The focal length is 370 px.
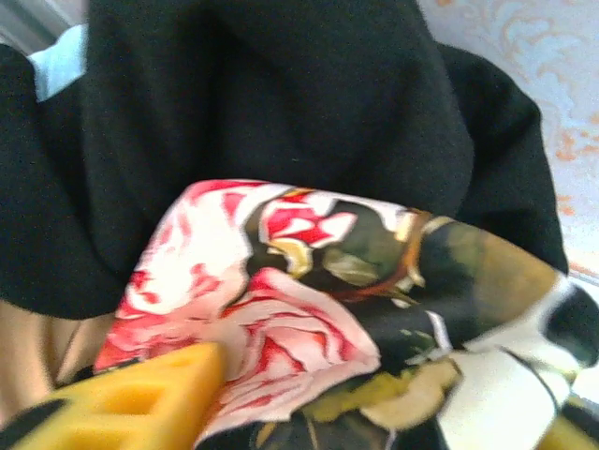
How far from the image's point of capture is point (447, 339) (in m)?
0.067

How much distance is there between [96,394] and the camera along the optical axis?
66mm

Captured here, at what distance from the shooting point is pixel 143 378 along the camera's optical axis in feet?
0.235

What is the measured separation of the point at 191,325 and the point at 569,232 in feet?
0.701

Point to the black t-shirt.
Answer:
(261, 104)

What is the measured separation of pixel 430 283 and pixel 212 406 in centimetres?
4.9

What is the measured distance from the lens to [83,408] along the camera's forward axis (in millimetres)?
62

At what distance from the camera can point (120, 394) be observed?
0.228 feet

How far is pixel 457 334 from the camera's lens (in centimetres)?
6.7

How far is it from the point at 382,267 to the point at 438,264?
0.011 metres

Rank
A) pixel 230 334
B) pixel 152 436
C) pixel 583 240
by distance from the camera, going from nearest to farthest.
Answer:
pixel 152 436 → pixel 230 334 → pixel 583 240

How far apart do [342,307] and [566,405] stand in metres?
0.041

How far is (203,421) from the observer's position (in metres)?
0.069

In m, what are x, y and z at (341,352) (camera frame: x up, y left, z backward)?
(-0.026, -0.008, -0.074)

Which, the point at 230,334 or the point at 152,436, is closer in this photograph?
the point at 152,436

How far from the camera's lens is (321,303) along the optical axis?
0.253 feet

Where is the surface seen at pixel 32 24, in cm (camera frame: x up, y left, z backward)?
(13.1, 18.0, -24.1)

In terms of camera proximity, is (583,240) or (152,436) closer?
(152,436)
